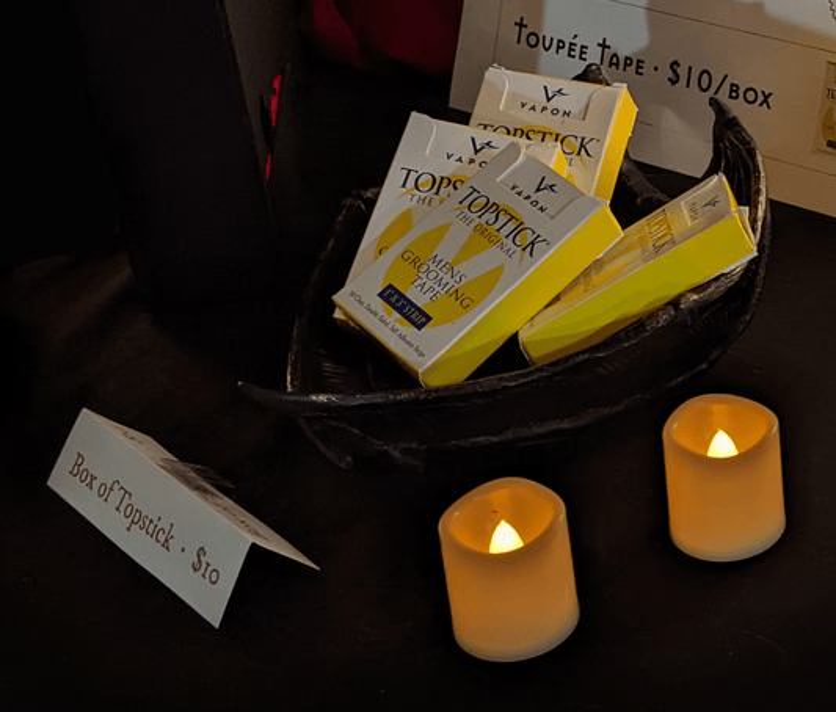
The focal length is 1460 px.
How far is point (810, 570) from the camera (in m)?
0.470
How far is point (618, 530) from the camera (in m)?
0.491
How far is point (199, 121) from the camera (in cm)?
53.8
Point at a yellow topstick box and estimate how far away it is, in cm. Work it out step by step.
Pixel: (479, 265)
Edges: (378, 341), (579, 190)
Size in the image = √((579 - 378)² + (341 - 190)²) = 251 px
Physical size ≈ 8.3 cm
Distance from the camera = focal length × physical size / size in the image = 1460 × 8.3 / 251 = 48.3 cm
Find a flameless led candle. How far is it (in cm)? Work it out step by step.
Pixel: (508, 570)
Edges: (502, 479), (516, 659)
Size in the image = √((516 - 502)² + (659 - 479)²) = 181 px
Physical size ≈ 5.5 cm
Distance from the camera = focal length × physical size / size in the image = 1460 × 5.5 / 181 = 44.4 cm
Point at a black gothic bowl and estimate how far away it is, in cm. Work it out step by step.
Pixel: (508, 386)
Edges: (273, 410), (763, 264)
Size in the image = √((763 - 273)² + (410 - 264)²) = 511 px
Physical size ≈ 16.4 cm
Distance from the camera = focal length × physical size / size in the image = 1460 × 16.4 / 511 = 46.9 cm
